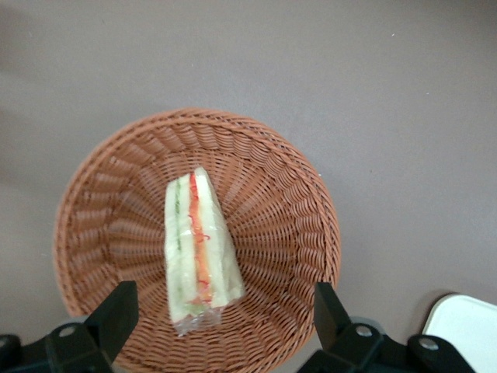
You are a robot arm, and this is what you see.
the tray near (466, 330) from gripper fingertips: 36.9 centimetres
